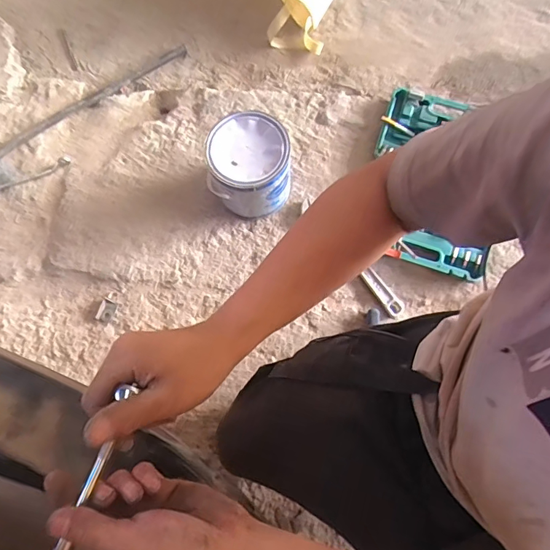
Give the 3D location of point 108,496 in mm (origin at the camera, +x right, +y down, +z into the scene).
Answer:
(-116, 154, 303)

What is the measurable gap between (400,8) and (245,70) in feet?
1.302

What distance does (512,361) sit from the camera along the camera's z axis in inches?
13.21

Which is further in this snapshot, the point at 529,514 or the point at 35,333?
the point at 35,333

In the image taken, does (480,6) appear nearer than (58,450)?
No

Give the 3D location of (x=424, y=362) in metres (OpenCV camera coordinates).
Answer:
(0.183, 0.107, 0.546)

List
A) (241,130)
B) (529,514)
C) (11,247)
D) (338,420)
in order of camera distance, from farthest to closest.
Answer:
(11,247)
(241,130)
(338,420)
(529,514)

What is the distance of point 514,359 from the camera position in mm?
333

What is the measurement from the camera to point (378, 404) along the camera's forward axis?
1.828 ft

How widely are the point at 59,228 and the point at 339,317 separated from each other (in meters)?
0.612

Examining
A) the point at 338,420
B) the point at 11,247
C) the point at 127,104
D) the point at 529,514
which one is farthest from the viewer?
the point at 127,104

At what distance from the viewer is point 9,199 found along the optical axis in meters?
0.917

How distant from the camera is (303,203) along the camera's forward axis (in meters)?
0.928

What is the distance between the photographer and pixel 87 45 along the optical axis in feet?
3.385

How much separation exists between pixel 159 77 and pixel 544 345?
999 mm

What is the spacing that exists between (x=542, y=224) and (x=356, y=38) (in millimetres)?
941

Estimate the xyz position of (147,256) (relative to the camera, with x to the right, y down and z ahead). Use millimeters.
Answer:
(-263, -38, 888)

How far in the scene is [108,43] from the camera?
1.036 metres

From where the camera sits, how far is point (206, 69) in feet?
3.396

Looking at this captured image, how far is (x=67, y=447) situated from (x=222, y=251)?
56.9 centimetres

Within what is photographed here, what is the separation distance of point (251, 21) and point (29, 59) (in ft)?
1.788

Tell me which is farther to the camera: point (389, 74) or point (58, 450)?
point (389, 74)

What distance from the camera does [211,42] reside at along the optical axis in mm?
1034
